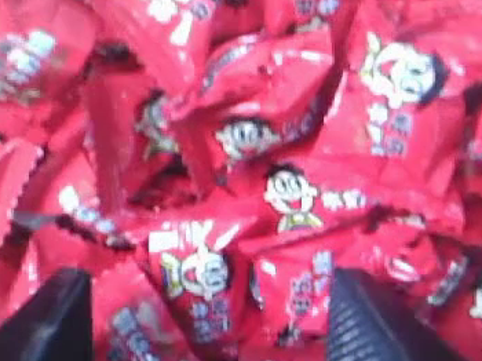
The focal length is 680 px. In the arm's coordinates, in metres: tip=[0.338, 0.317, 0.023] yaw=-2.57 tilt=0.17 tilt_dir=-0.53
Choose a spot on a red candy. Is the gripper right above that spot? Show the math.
Red candy: pixel (198, 277)
Going straight down, the gripper lands at: (215, 279)
Offset right in the picture ≈ -0.003 m
Offset up in the picture ≈ -0.001 m
Picture right, in the arm's axes = (cos(yaw), sin(yaw)) = (cos(-2.57), sin(-2.57)) = (-0.841, -0.541)
Picture up, in the arm's axes = (-sin(yaw), cos(yaw)) = (0.541, -0.841)
Move = offset right × picture right + offset up × picture up = -0.003 × (-0.841, -0.541) + (-0.001) × (0.541, -0.841) = (0.002, 0.002) m
Goal = tip + move = (0.338, 0.317) + (0.002, 0.002) = (0.340, 0.319) m
Length of the move = √(0.002² + 0.002²) = 0.003 m
Lined up (within 0.02 m)? 0.003 < 0.02, so yes
